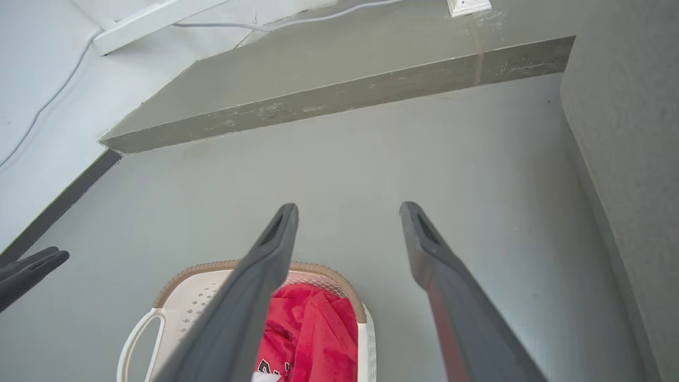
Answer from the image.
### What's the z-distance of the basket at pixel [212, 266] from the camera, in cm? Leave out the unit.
32.7

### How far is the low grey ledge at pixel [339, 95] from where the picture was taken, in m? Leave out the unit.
0.524

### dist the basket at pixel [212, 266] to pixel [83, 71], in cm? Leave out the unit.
68.6

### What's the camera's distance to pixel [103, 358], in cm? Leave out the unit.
47.6

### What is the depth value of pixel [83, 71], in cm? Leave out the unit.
61.7

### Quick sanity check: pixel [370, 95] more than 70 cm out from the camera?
nope

